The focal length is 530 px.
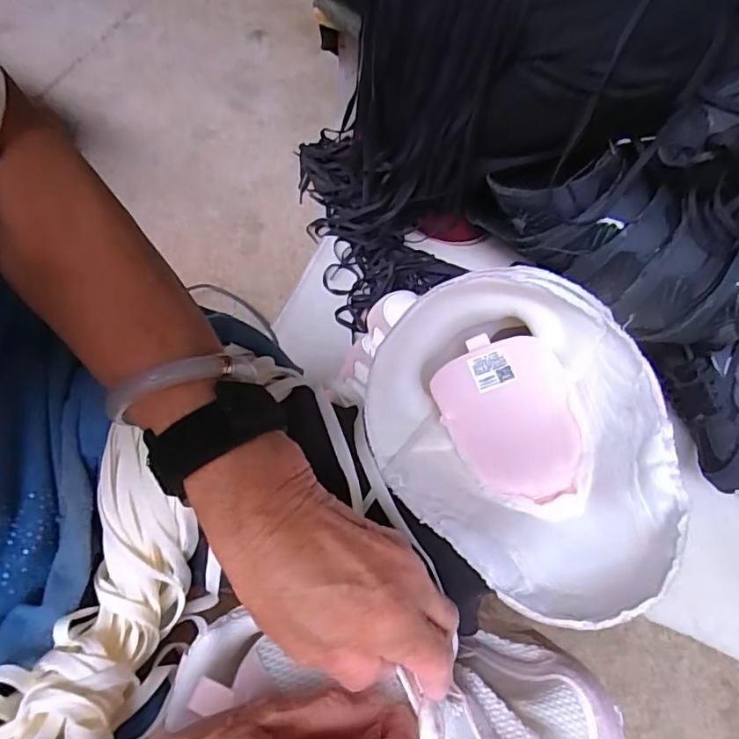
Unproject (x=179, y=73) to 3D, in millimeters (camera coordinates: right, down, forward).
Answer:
(-347, -540, 971)

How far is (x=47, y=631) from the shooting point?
295 mm

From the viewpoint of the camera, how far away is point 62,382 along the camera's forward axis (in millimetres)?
322

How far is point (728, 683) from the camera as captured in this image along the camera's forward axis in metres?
0.608

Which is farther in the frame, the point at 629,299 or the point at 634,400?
the point at 629,299

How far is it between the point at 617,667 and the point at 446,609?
50.2 centimetres

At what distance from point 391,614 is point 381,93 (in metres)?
0.615

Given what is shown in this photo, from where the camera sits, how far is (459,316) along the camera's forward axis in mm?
352

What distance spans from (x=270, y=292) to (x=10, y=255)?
1.846ft

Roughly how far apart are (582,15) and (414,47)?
0.177 meters

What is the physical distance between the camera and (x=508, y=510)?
0.295 metres

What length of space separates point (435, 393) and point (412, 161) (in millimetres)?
416

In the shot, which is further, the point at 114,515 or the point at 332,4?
the point at 332,4

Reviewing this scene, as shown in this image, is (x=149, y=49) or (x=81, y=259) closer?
(x=81, y=259)

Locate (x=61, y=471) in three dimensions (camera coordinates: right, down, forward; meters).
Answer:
(-0.180, 0.060, 0.312)

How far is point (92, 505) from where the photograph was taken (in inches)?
11.98

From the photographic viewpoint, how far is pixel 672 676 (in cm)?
61.3

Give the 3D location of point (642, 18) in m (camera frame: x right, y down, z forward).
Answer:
(0.229, -0.295, 0.447)

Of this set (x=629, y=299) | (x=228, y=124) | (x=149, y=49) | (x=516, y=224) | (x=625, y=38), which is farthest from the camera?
(x=149, y=49)

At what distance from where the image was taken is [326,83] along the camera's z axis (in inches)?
35.50

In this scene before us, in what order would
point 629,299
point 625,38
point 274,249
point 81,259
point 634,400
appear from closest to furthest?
point 81,259
point 634,400
point 625,38
point 629,299
point 274,249

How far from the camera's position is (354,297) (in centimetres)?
76.2

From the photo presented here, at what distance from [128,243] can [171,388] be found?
72 mm
